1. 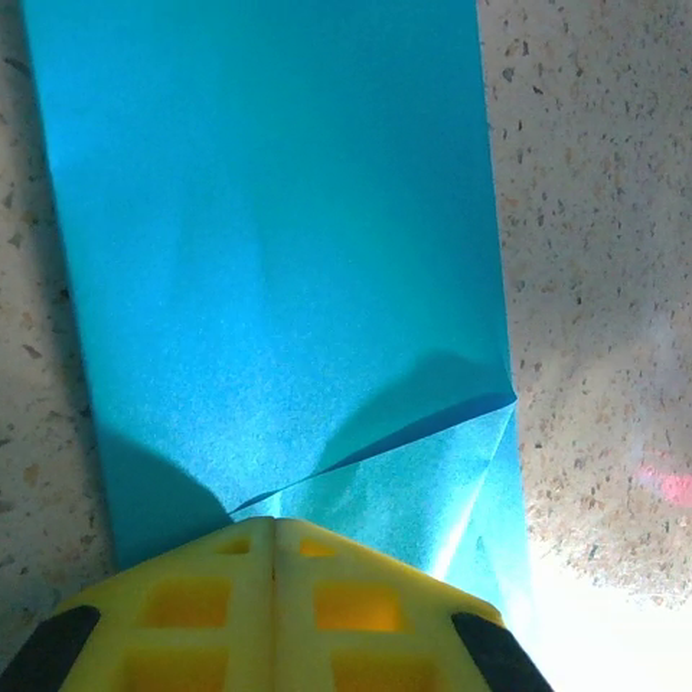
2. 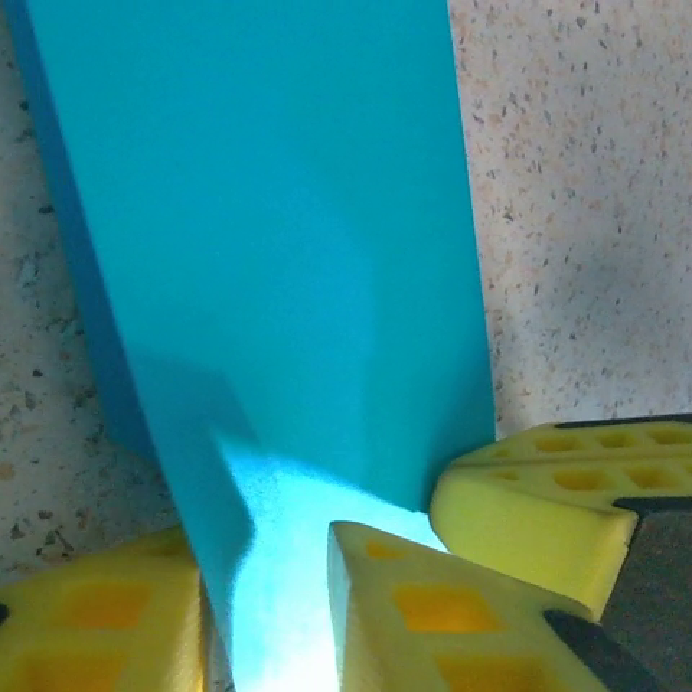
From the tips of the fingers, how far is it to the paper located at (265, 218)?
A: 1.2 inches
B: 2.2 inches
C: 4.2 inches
B

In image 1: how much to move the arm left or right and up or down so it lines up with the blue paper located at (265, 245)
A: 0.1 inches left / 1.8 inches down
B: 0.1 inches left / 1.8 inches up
B

